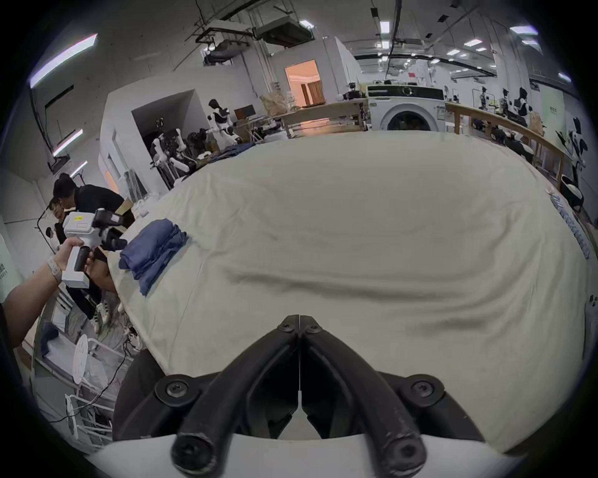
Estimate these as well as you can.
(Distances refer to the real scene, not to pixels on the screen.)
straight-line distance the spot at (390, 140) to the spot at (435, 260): 61.4 centimeters
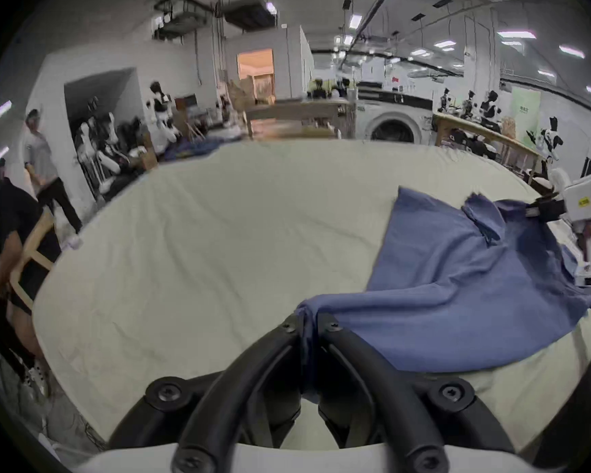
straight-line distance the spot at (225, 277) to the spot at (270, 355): 20.5 centimeters
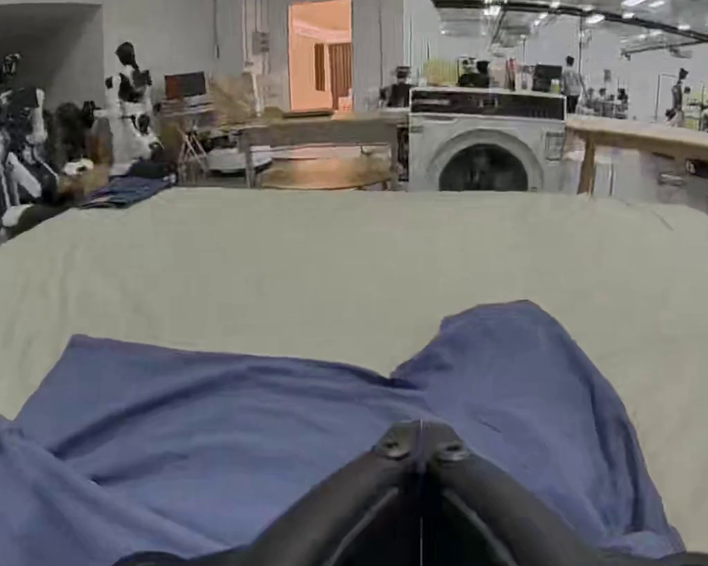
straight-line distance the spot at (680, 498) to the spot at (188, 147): 510.8 centimeters
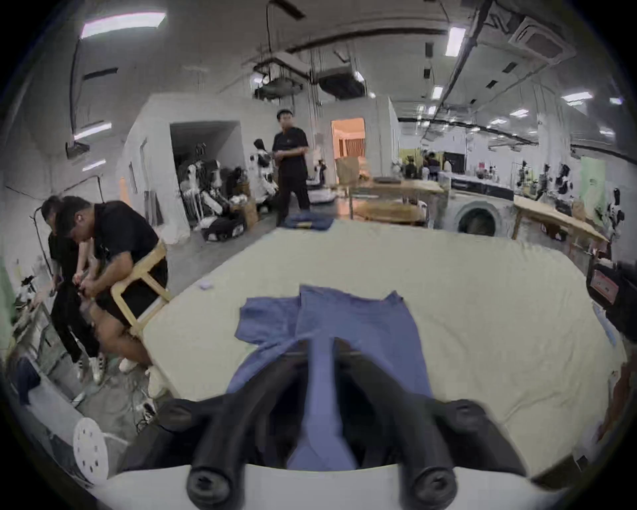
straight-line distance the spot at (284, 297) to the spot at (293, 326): 12.9 centimeters
